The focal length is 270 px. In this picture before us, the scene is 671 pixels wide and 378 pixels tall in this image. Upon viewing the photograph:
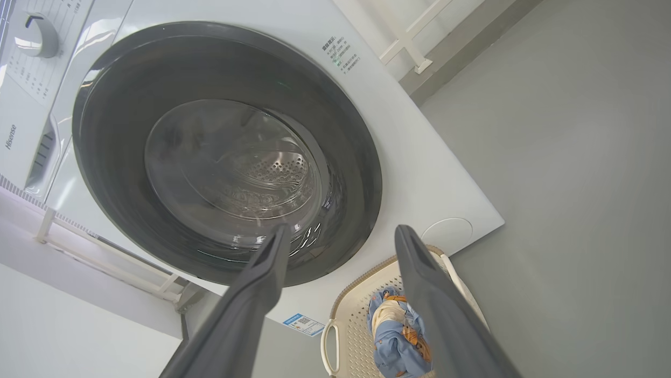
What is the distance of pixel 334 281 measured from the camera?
1.995ft

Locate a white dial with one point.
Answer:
(36, 34)

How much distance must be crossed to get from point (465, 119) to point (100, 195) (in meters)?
0.989

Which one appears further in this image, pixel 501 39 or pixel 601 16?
pixel 501 39

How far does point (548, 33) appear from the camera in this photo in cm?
86.3

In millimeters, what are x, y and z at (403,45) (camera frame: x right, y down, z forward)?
(295, -627, 1204)

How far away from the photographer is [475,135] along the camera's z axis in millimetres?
822

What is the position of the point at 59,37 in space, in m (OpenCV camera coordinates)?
(-0.372, -0.205, 0.349)

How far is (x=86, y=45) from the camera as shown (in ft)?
1.164

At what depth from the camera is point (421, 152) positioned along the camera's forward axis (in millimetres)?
446

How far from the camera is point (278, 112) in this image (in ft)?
1.260

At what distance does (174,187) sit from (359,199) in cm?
33.9

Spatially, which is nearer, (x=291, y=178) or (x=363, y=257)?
(x=291, y=178)

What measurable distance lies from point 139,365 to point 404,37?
6.976 ft

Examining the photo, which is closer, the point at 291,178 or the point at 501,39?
the point at 291,178

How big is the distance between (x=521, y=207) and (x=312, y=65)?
52.5 centimetres

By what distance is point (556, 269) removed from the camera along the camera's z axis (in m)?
0.442

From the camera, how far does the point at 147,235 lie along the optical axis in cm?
48.9
